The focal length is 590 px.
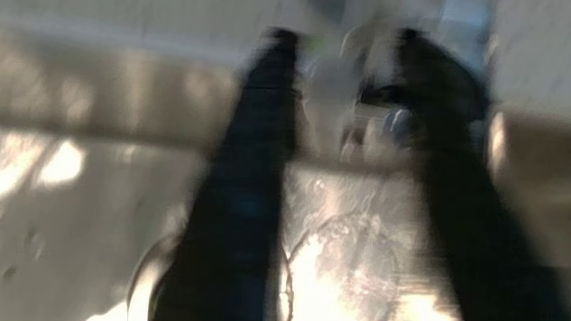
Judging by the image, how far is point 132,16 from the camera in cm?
20.1

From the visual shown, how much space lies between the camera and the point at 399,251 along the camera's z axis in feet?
1.49

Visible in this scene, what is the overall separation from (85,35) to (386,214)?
30.1 centimetres

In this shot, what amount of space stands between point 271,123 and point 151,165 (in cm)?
30.7

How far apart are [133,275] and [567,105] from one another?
0.28 metres

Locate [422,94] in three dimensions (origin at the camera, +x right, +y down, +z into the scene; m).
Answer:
(0.025, -0.012, 0.107)

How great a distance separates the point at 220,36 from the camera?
209 mm

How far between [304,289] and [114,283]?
0.13m

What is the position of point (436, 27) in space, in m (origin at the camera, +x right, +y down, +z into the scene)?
(0.037, -0.033, 0.142)

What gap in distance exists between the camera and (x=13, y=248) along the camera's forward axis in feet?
1.23

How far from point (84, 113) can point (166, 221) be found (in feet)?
0.30

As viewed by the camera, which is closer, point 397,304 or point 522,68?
point 522,68

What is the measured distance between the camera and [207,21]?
208mm

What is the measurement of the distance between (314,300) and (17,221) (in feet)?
0.68

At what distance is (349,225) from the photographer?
0.44 metres

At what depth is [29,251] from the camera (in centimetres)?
37.8

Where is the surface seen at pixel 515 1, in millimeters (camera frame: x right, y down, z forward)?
(99, -68, 247)

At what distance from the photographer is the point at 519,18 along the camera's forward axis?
0.25 meters

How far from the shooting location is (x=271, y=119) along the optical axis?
4.12 inches
